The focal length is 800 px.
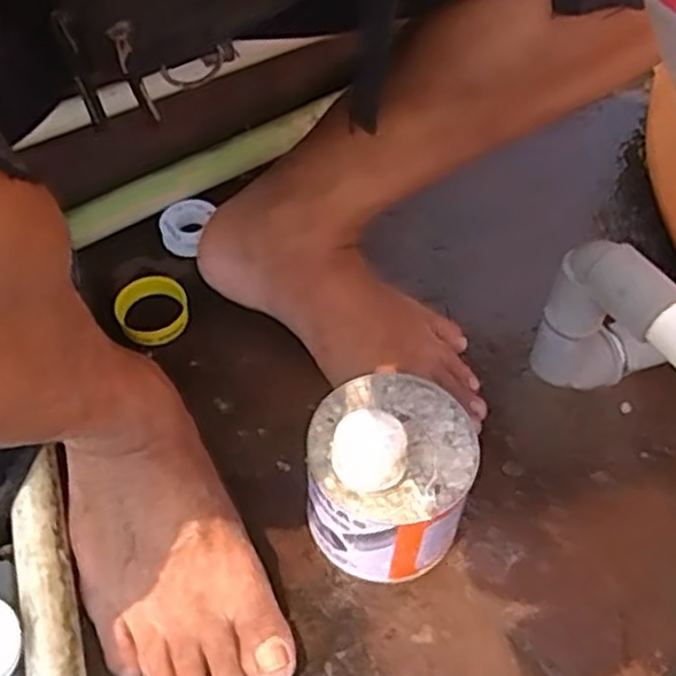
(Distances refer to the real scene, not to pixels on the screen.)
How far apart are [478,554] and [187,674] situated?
0.201m

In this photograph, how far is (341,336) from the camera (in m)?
0.550

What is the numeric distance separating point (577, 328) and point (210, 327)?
30.4 cm

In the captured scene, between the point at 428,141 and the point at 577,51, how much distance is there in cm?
10.3

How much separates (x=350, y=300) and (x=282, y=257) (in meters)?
0.056

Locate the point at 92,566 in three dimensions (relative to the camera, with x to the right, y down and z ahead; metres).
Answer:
(-0.150, 0.139, 0.484)

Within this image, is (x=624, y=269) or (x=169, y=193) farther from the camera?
(x=169, y=193)

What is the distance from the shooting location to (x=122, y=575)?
477 millimetres

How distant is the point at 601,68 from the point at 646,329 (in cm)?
15.0

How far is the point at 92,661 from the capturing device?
1.546 feet

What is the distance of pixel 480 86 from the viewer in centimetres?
45.7

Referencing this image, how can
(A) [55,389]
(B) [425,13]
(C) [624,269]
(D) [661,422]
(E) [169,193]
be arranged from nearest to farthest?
(A) [55,389], (C) [624,269], (B) [425,13], (D) [661,422], (E) [169,193]

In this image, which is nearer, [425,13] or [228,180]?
[425,13]

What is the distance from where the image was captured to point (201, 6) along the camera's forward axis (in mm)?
333

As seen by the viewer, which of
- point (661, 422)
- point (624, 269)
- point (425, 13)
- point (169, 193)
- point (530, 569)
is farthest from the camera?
point (169, 193)

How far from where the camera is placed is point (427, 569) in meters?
0.509

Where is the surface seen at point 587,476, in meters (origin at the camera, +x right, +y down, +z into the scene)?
(0.176, 0.098, 0.569)

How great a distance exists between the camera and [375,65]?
0.446m

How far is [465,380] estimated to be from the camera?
593 millimetres

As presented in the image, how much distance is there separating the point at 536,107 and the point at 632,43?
6.8 centimetres

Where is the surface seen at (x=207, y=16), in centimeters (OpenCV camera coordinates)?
(-5.6, -13.8, 34.0)

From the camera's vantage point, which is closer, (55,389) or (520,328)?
(55,389)

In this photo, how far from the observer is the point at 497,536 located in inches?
21.17
